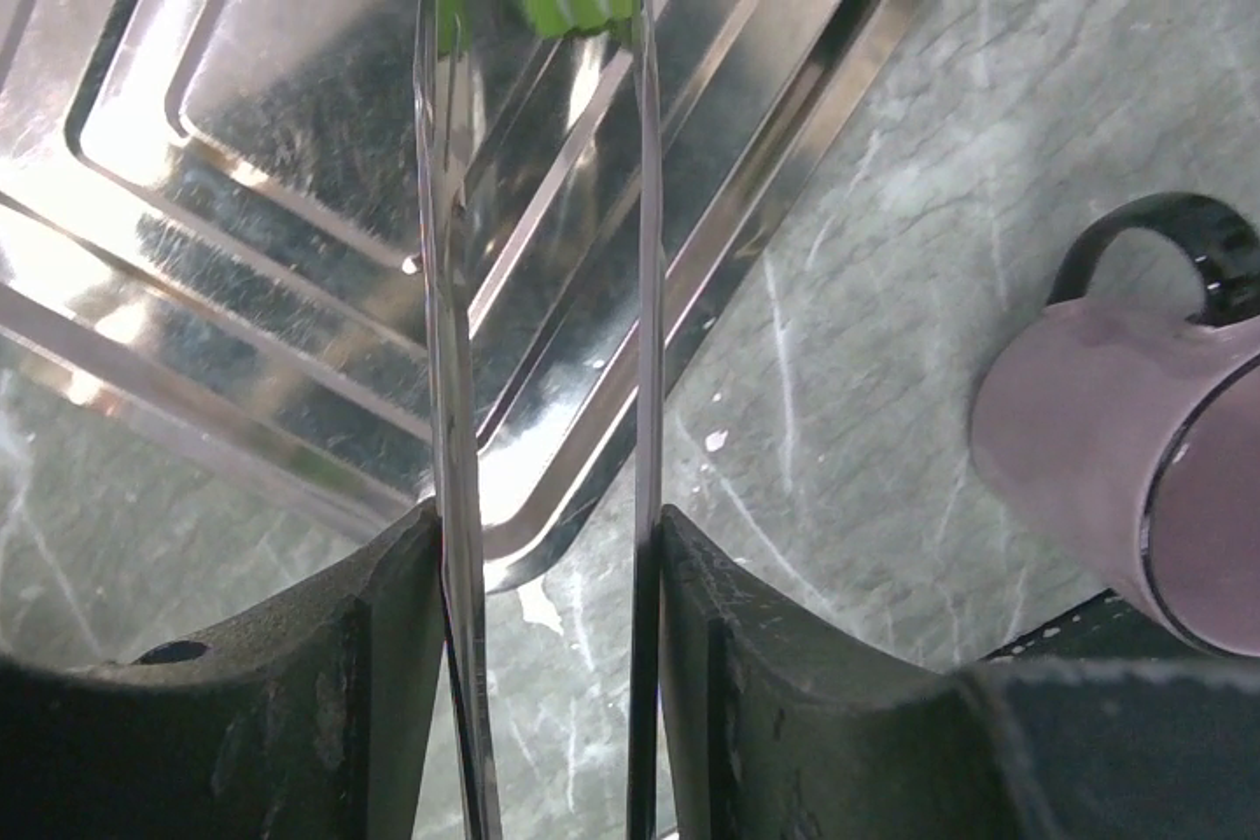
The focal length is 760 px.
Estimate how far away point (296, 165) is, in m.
0.227
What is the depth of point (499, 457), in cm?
25.7
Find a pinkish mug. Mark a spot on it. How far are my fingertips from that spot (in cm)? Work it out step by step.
Where the fingertips would meet: at (551, 513), depth ≈ 14.9 cm
Pinkish mug: at (1148, 415), depth ≈ 18.3 cm
Ahead = object depth - fingertip depth = 18.3 - 14.9 = 3.4 cm
Right of the fingertips ≈ 14.5 cm
Down from the fingertips ≈ -2.0 cm
Straight-line distance = √(ahead² + right² + down²) = √(3.4² + 14.5² + (-2.0)²) = 15.0 cm
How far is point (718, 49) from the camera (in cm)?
22.5
